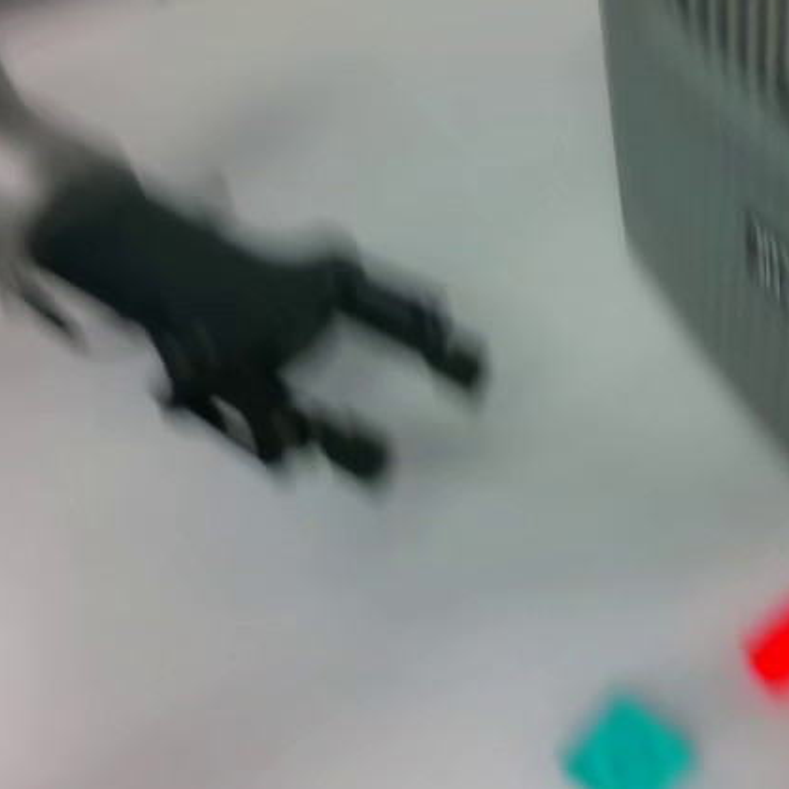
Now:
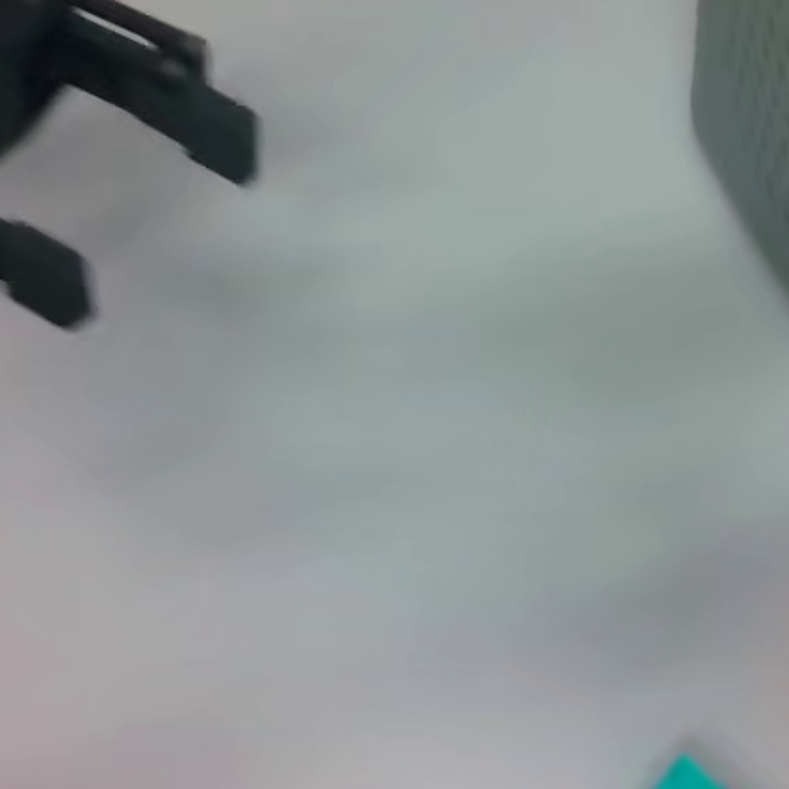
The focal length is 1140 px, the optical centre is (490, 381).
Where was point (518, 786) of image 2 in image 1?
[492, 727]
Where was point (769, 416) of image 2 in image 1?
[691, 437]
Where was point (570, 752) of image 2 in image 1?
[533, 699]
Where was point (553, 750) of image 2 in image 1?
[520, 699]
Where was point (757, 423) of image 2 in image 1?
[682, 443]
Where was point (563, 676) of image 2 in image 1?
[527, 643]
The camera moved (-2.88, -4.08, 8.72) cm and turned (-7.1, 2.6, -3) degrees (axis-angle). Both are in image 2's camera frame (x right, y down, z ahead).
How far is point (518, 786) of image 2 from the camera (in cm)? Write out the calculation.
Same point in image 1: (492, 727)
Lens distortion: small
Corrected for the turn = (492, 727) rotated by (7.1, -2.6, 3) degrees = (427, 576)
Shift in y = 576 - 786 = -210 px
Pixels from centre = 576 - 381 = 195 px
Depth = (focal length · move down - pixels from centre · move ahead) / shift = (1140 · (-4.08) - 195 · 8.72) / (-210) = (-4651.2 - 1700.4) / (-210) = -6351.6 / (-210) = 30.2 cm
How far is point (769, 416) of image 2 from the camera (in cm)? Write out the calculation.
Same point in image 1: (691, 437)
Lens distortion: small
Corrected for the turn = (691, 437) rotated by (7.1, -2.6, 3) degrees = (639, 305)
Shift in x = 639 - 769 = -130 px
Pixels from centre = 639 - 490 = 149 px
Depth = (focal length · move right - pixels from centre · move ahead) / shift = (1140 · (-2.88) - 149 · 8.72) / (-130) = (-3283.2 - 1299.28) / (-130) = -4582.48 / (-130) = 35.2 cm
